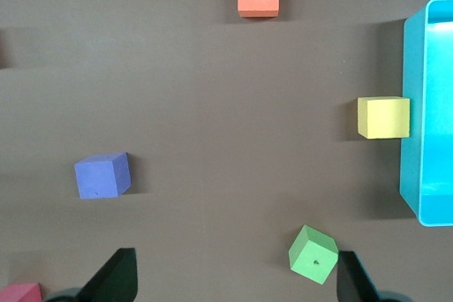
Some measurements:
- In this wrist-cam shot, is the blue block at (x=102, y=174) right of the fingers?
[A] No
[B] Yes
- A
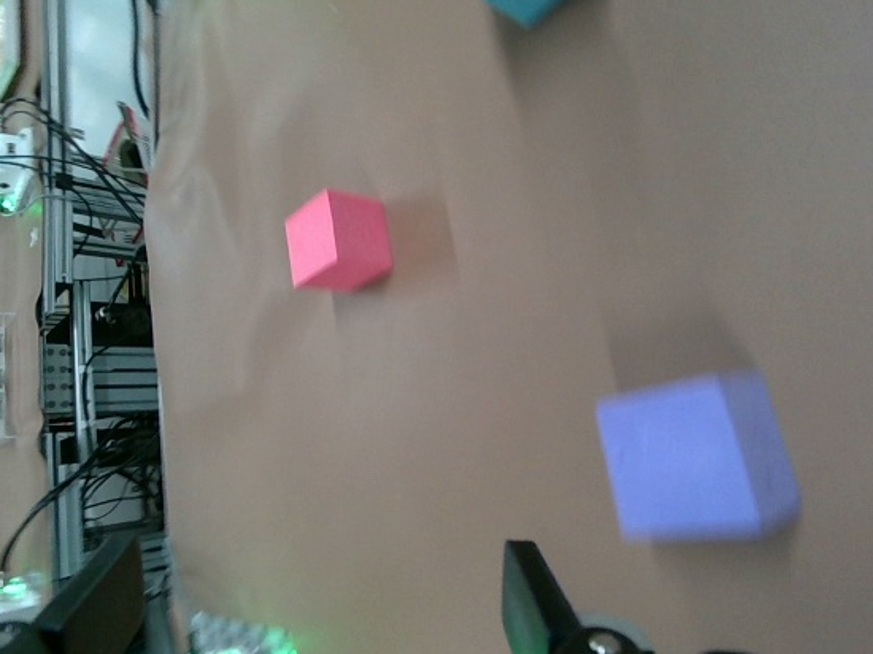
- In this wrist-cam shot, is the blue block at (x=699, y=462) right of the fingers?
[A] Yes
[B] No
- A
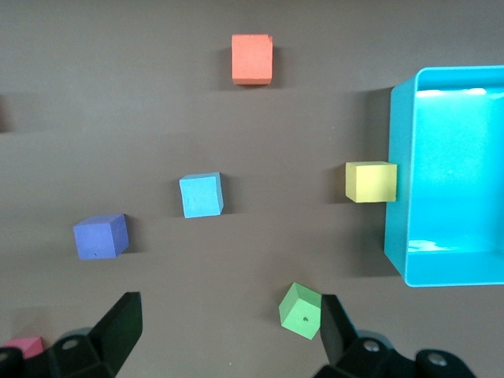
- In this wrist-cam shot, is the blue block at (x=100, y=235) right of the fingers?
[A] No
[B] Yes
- A
